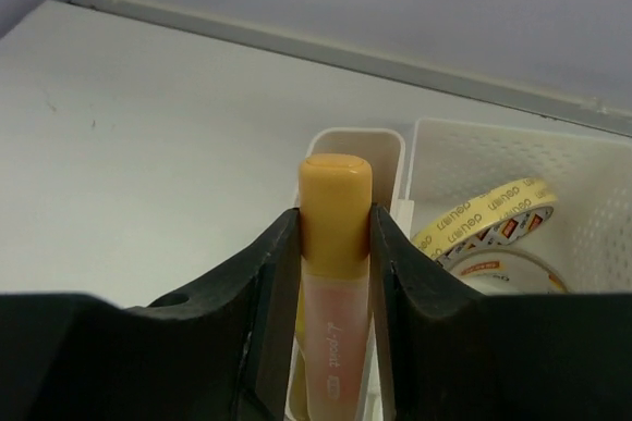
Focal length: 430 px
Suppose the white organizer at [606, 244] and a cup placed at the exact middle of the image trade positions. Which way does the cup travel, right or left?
right
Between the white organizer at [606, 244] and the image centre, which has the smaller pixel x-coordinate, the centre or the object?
the centre
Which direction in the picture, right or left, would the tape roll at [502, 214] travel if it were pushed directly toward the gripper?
left
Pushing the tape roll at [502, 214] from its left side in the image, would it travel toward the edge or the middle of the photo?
the edge
